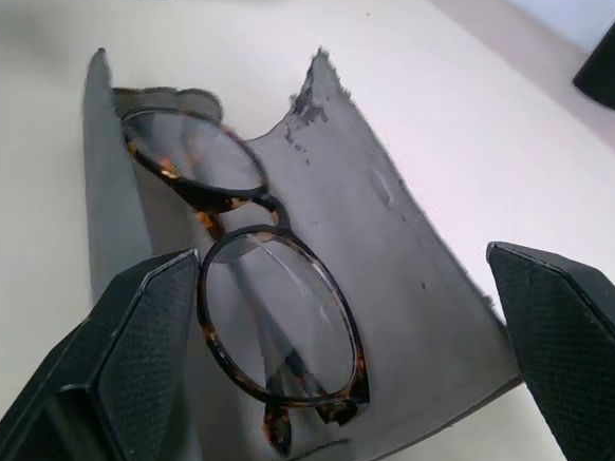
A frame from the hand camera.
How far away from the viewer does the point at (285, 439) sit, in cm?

11.8 centimeters.

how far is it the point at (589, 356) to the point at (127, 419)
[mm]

73 millimeters.

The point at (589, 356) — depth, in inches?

2.6 inches.

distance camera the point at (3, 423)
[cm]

5.2 centimeters.

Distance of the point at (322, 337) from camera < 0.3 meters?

Yes.

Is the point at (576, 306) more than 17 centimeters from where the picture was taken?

No.

